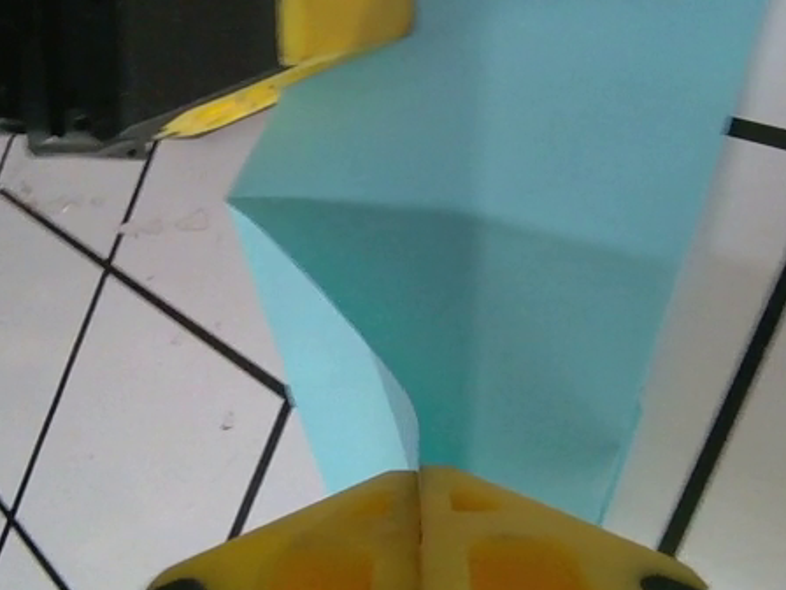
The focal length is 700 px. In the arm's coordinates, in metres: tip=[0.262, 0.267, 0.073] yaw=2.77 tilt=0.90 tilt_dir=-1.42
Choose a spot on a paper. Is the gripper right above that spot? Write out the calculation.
Paper: at (544, 192)
Spot straight below the gripper: (575, 485)
Offset right in the picture ≈ 0.000 m
Offset up in the picture ≈ 0.063 m
Picture right, in the arm's axes = (cos(yaw), sin(yaw)) = (cos(2.77), sin(2.77)) = (-0.932, 0.363)
Picture up, in the arm's axes = (-sin(yaw), cos(yaw)) = (-0.363, -0.932)
Move = offset right × picture right + offset up × picture up = 0.000 × (-0.932, 0.363) + 0.063 × (-0.363, -0.932) = (-0.023, -0.059) m
Target = tip + move = (0.262, 0.267) + (-0.023, -0.059) = (0.239, 0.208) m
Distance to move = √((-0.023)² + (-0.059)²) = 0.063 m
Lined up (within 0.02 m)? 0.063 ≥ 0.02, so no
